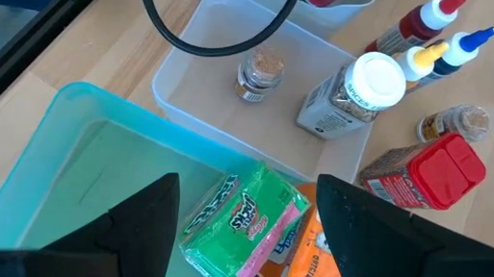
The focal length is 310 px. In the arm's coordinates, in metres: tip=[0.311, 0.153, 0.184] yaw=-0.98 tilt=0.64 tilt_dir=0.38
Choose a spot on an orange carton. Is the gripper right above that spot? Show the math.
Orange carton: pixel (301, 262)
Going straight down, the gripper lands at: (213, 202)
Error right in the picture ≈ 0.047 m
Error up in the picture ≈ -0.034 m
Picture right, in the arm's axes = (cos(yaw), sin(yaw)) = (cos(-0.98), sin(-0.98)) = (0.557, -0.830)
Picture up, in the arm's axes = (-sin(yaw), cos(yaw)) = (0.830, 0.557)
Move = error right · picture right + error up · picture up = 0.047 · (0.557, -0.830) + (-0.034) · (0.830, 0.557) = (-0.002, -0.058) m
Target = tip + move = (0.311, 0.153) + (-0.002, -0.058) = (0.309, 0.095) m
Length of the move = √((-0.002)² + (-0.058)²) = 0.058 m
Lined up (within 0.02 m)? 0.058 ≥ 0.02, so no
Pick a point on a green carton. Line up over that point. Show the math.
Green carton: pixel (238, 223)
Going straight down, the gripper lands at: (213, 202)
Error right in the picture ≈ 0.010 m
Error up in the picture ≈ -0.013 m
Picture right, in the arm's axes = (cos(yaw), sin(yaw)) = (cos(-0.98), sin(-0.98)) = (0.557, -0.830)
Picture up, in the arm's axes = (-sin(yaw), cos(yaw)) = (0.830, 0.557)
Move = error right · picture right + error up · picture up = 0.010 · (0.557, -0.830) + (-0.013) · (0.830, 0.557) = (-0.005, -0.016) m
Target = tip + move = (0.311, 0.153) + (-0.005, -0.016) = (0.306, 0.137) m
Length of the move = √((-0.005)² + (-0.016)²) = 0.017 m
Lined up before the move (within 0.02 m)? 0.017 < 0.02, so yes
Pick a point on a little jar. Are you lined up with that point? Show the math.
Little jar: pixel (258, 73)
Going straight down, the gripper lands at: (213, 202)
Error right in the picture ≈ 0.043 m
Error up in the picture ≈ 0.114 m
Picture right, in the arm's axes = (cos(yaw), sin(yaw)) = (cos(-0.98), sin(-0.98)) = (0.557, -0.830)
Picture up, in the arm's axes = (-sin(yaw), cos(yaw)) = (0.830, 0.557)
Move = error right · picture right + error up · picture up = 0.043 · (0.557, -0.830) + 0.114 · (0.830, 0.557) = (0.119, 0.028) m
Target = tip + move = (0.311, 0.153) + (0.119, 0.028) = (0.430, 0.181) m
Length of the move = √(0.119² + 0.028²) = 0.122 m
Lined up (within 0.02 m)? 0.122 ≥ 0.02, so no
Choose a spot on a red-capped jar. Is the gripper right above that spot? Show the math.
Red-capped jar: pixel (421, 171)
Going straight down, the gripper lands at: (213, 202)
Error right in the picture ≈ 0.175 m
Error up in the picture ≈ 0.029 m
Picture right, in the arm's axes = (cos(yaw), sin(yaw)) = (cos(-0.98), sin(-0.98)) = (0.557, -0.830)
Picture up, in the arm's axes = (-sin(yaw), cos(yaw)) = (0.830, 0.557)
Move = error right · picture right + error up · picture up = 0.175 · (0.557, -0.830) + 0.029 · (0.830, 0.557) = (0.122, -0.129) m
Target = tip + move = (0.311, 0.153) + (0.122, -0.129) = (0.433, 0.024) m
Length of the move = √(0.122² + (-0.129)²) = 0.178 m
Lined up (within 0.02 m)? 0.178 ≥ 0.02, so no
